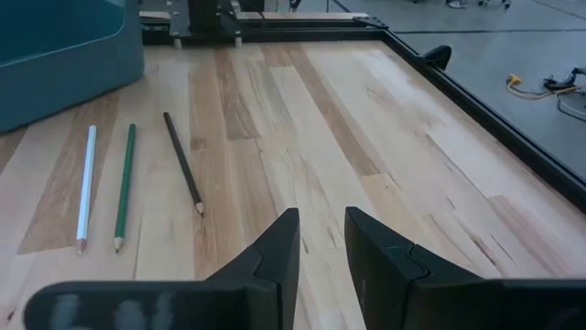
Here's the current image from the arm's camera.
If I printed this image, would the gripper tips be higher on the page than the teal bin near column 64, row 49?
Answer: No
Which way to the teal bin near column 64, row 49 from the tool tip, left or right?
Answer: Left
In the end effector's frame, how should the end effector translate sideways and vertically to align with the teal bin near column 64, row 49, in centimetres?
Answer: Left by 26.6 centimetres, then up by 6.2 centimetres
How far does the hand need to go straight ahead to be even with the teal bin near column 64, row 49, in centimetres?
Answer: Roughly 25.5 centimetres
